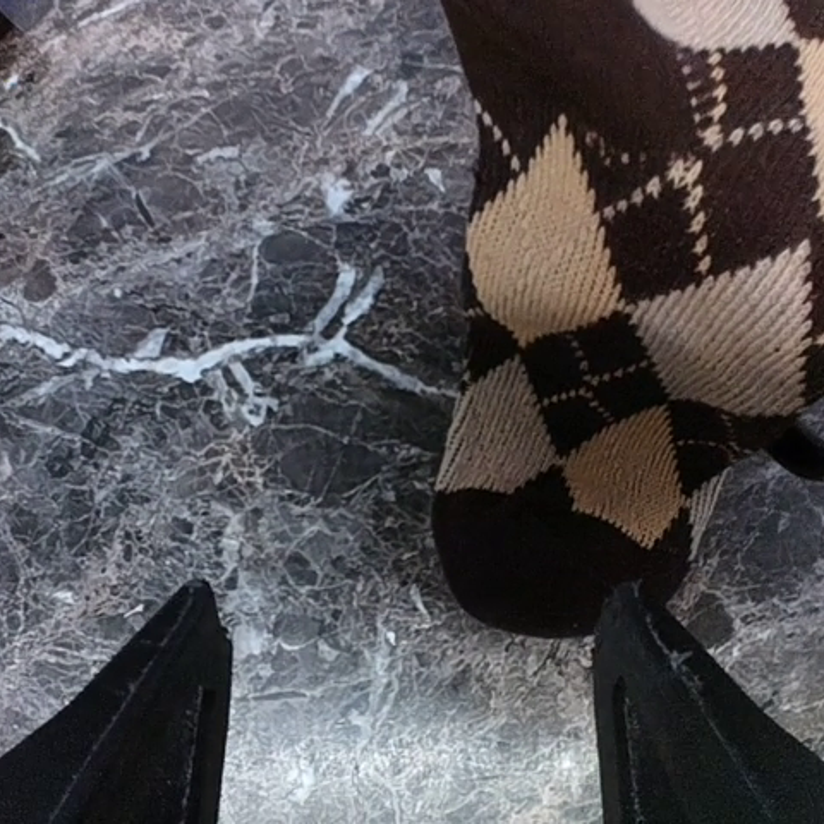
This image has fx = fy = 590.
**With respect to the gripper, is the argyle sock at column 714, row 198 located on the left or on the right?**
Right

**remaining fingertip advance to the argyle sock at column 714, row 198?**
27 millimetres

